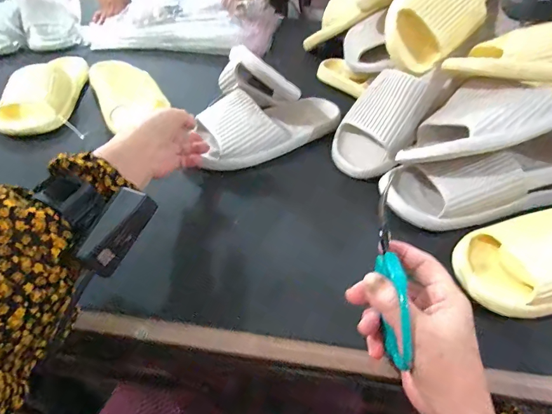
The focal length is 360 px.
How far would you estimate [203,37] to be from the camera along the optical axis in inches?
32.88

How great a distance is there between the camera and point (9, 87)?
0.582 metres

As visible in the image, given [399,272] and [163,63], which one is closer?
[399,272]

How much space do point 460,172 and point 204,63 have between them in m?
0.773

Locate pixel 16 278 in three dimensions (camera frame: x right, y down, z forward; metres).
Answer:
(-0.177, 0.049, 0.243)

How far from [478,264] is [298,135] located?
29.4 centimetres

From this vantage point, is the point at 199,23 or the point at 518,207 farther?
the point at 199,23

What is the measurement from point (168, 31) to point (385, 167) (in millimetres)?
623

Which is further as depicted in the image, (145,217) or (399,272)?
(145,217)

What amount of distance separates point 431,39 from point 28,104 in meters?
0.617

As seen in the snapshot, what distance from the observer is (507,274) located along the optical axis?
350 millimetres

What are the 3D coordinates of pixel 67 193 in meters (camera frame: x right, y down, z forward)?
(-0.169, -0.010, 0.291)

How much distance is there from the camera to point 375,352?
290mm

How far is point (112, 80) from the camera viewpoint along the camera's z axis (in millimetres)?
603

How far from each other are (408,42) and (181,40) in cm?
55.6

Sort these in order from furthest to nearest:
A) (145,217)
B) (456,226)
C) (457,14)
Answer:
1. (457,14)
2. (456,226)
3. (145,217)

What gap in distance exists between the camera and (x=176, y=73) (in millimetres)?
973

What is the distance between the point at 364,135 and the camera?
1.663 feet

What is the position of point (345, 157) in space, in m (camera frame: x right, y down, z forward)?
(0.099, -0.070, 0.506)

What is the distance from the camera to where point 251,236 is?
1.534 feet

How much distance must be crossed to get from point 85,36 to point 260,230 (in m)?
0.696

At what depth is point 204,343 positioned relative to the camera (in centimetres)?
33.4

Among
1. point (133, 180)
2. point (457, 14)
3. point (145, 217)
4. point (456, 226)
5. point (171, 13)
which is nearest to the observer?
point (145, 217)
